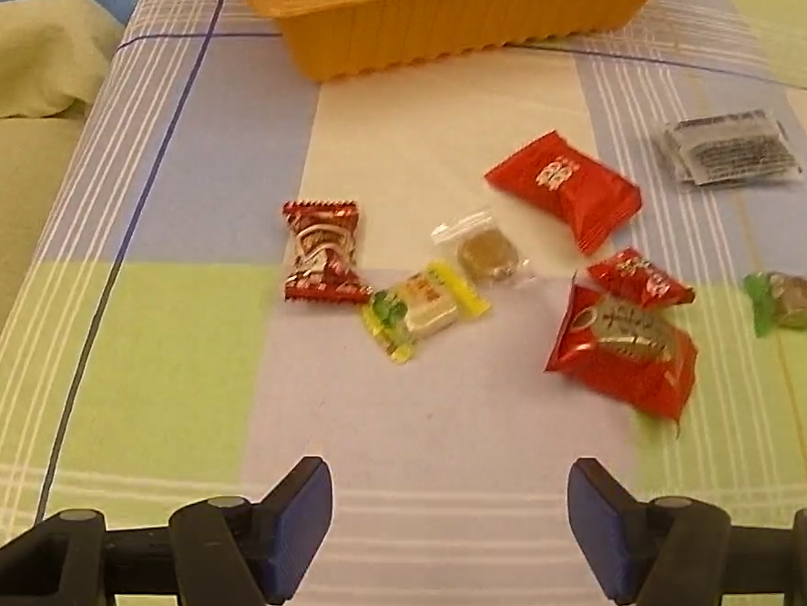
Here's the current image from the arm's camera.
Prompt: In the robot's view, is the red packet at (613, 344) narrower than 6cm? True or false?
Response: True

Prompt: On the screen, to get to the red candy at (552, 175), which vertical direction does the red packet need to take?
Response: up

